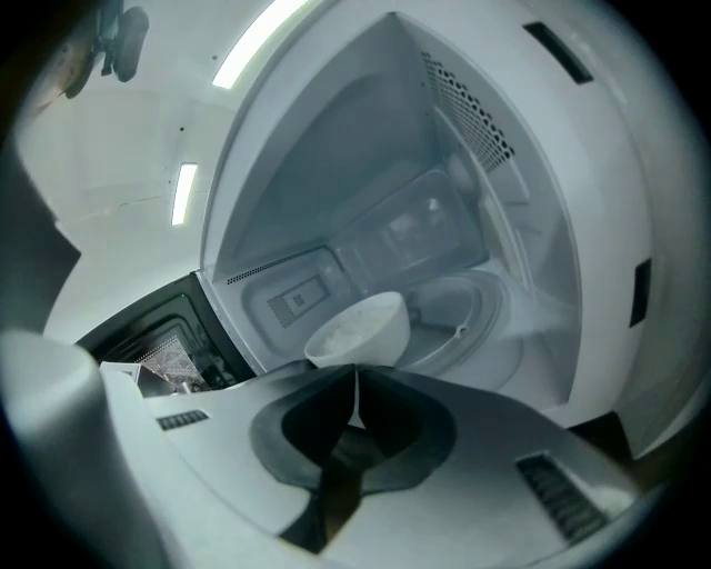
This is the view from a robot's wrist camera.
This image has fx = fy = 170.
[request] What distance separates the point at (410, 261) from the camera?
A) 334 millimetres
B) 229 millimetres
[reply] A
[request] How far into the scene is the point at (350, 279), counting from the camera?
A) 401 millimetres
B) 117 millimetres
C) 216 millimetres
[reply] A
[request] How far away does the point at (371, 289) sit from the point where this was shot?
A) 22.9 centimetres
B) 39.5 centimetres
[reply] B
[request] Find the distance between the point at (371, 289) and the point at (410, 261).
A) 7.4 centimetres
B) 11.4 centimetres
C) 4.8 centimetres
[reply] B
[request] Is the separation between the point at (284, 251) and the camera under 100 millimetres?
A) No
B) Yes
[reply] A
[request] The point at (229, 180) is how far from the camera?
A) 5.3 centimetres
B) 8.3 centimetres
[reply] B
